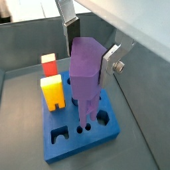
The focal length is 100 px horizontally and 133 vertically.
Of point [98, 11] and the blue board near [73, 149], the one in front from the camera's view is point [98, 11].
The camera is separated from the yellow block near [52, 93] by 29 centimeters.
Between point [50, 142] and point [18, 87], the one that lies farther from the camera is point [18, 87].
